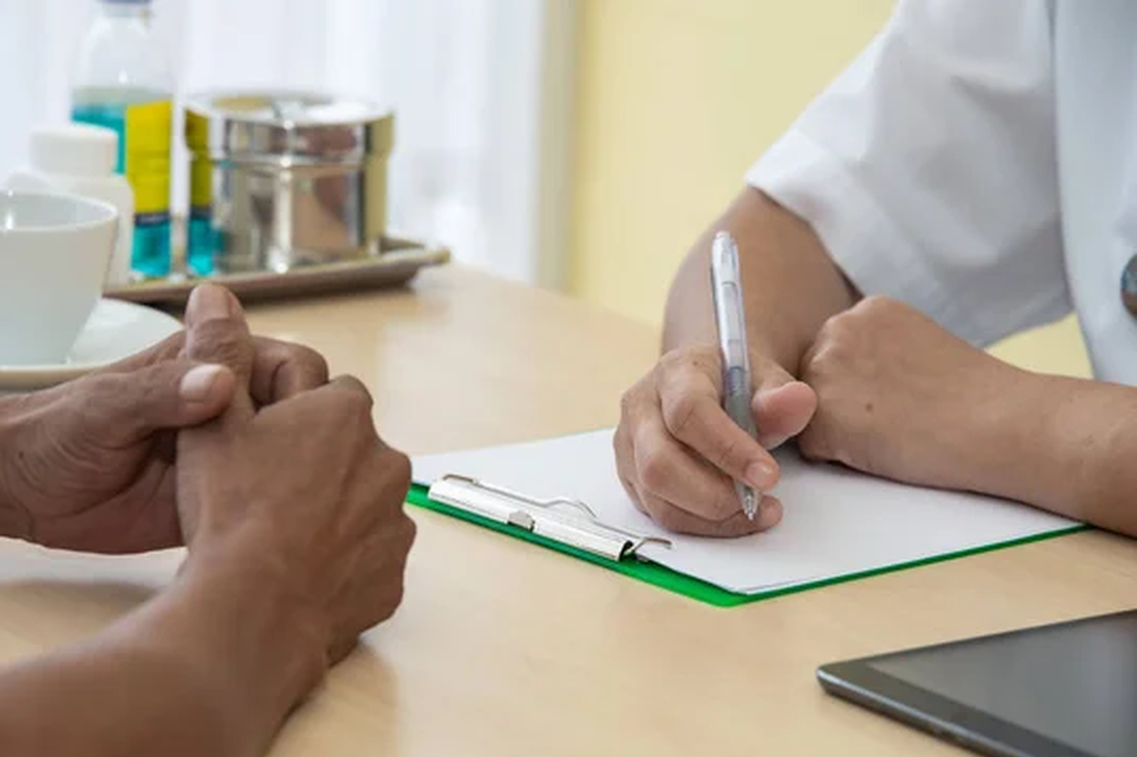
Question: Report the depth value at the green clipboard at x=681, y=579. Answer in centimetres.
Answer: ~132.8 cm

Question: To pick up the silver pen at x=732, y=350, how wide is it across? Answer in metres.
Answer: ~0.013 m

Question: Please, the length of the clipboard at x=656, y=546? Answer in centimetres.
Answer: ~32.5 cm

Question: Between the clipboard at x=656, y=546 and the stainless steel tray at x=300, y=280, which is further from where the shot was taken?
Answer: the stainless steel tray

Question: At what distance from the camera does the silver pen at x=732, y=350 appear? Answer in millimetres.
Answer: ~1418 mm

